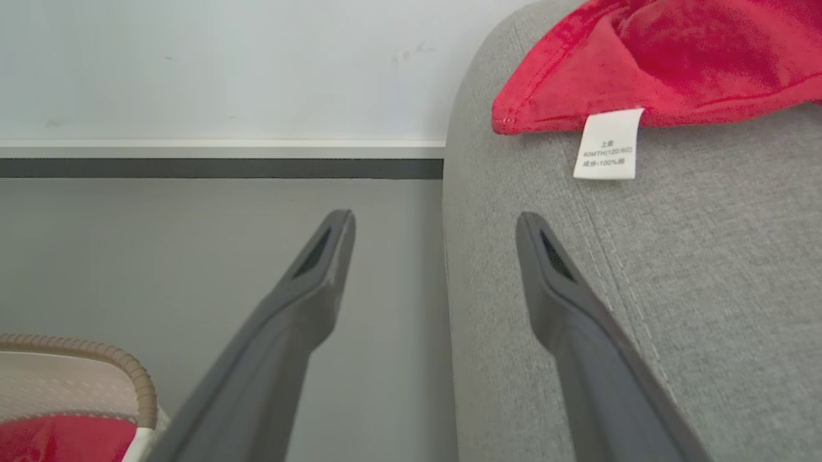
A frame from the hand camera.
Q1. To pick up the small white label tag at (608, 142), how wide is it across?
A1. Approximately 2.2 centimeters.

